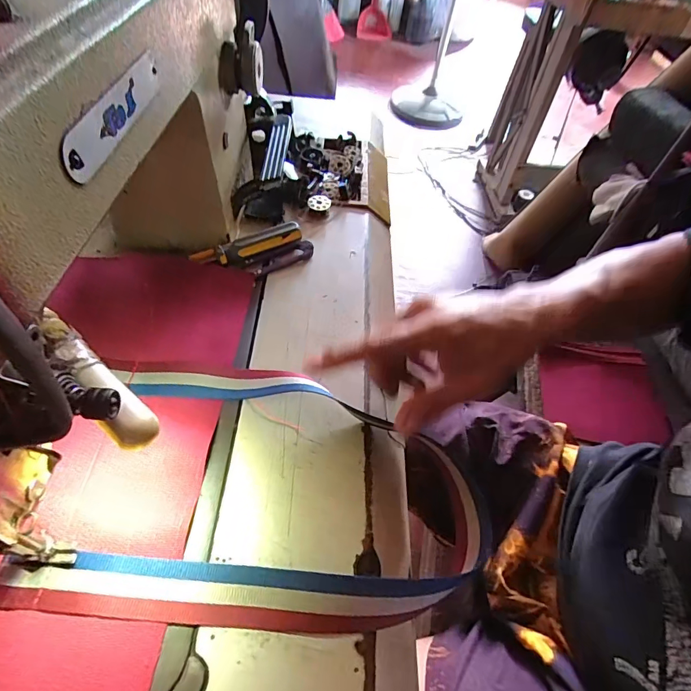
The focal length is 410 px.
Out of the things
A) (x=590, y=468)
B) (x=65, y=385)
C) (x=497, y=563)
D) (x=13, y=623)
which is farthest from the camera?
(x=590, y=468)

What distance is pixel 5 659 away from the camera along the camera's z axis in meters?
0.207

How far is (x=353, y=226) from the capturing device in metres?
0.444

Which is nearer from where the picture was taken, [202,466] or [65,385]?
[65,385]

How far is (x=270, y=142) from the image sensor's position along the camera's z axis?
0.438m

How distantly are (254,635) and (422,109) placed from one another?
8.637 ft

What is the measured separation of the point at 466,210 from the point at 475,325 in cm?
175.3

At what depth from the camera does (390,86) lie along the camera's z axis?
7.793 feet

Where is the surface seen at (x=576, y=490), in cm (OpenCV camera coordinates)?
(23.4, 14.7, 42.8)

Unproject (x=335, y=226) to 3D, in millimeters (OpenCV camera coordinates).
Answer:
(-12, -128, 443)

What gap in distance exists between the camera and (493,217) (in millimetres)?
1762

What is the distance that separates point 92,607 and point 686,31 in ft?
6.309

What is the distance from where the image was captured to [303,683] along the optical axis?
214mm

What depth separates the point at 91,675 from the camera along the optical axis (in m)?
0.207

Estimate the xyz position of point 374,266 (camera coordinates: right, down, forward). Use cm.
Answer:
(2.9, -7.9, 41.5)

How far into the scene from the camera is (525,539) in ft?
1.315

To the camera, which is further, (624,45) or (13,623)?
(624,45)

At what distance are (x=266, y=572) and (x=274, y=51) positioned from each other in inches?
46.99

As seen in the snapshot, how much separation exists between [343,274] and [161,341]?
6.76 inches

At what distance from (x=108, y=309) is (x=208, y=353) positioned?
9.7 cm

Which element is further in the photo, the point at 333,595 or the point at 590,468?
the point at 590,468

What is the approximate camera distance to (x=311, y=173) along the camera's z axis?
1.536 feet

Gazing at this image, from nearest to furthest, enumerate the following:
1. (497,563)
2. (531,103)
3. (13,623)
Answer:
(13,623), (497,563), (531,103)
